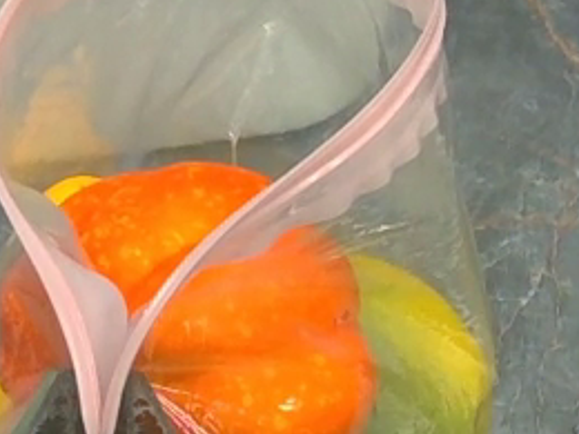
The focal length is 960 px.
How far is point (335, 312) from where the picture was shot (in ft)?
0.604

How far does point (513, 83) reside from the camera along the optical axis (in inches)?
20.50

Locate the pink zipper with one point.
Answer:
(43,239)

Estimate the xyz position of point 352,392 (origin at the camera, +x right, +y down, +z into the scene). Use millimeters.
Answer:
(11, 32, 176)

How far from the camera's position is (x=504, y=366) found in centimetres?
42.1

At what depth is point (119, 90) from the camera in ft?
0.689

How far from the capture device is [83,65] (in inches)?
7.91

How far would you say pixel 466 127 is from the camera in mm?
503

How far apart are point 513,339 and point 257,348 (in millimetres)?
280

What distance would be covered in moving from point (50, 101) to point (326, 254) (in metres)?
0.066

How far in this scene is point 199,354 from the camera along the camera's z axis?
0.526 feet

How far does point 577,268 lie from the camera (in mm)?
451

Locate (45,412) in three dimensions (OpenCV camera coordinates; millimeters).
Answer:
(-31, 25, 117)

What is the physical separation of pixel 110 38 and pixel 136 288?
2.45 inches
